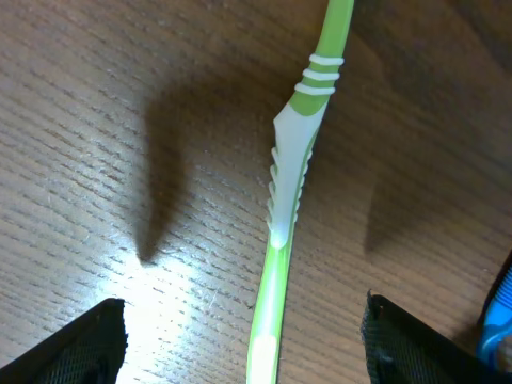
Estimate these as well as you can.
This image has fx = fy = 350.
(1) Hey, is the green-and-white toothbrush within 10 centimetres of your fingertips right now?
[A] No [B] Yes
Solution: B
